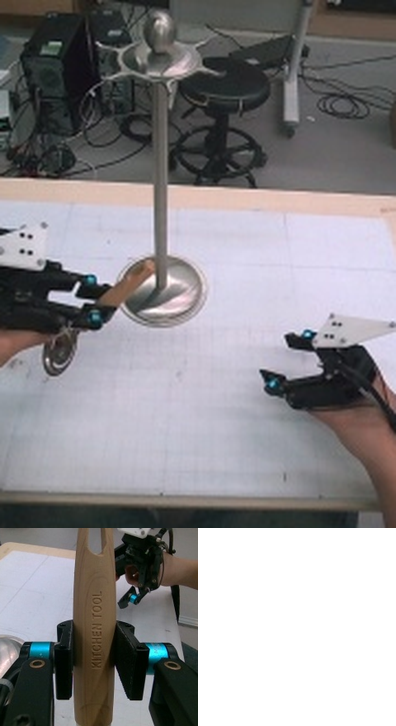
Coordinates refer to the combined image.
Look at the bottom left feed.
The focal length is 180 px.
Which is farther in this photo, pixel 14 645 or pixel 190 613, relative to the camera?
pixel 190 613

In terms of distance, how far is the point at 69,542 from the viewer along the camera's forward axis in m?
2.122

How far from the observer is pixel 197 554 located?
7.322 ft

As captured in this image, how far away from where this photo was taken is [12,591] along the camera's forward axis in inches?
16.39

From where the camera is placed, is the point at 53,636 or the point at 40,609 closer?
the point at 53,636

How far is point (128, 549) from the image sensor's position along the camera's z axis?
1.063 feet

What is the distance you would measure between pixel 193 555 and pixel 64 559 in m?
2.112

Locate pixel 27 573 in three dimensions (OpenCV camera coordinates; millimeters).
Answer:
(-199, -149, 478)

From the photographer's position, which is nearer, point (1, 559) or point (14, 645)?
point (14, 645)

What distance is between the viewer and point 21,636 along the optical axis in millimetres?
326

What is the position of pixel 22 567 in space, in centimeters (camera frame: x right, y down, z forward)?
(-22.2, -17.2, 49.6)

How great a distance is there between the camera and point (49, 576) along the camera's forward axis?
1.576 feet

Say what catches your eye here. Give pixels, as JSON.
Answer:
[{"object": "wooden handle", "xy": [93, 630]}]

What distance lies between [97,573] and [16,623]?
310mm

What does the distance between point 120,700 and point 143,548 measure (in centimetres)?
24.6

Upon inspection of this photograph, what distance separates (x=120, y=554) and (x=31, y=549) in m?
0.398

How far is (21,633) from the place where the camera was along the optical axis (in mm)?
332

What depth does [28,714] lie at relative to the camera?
4.5 centimetres
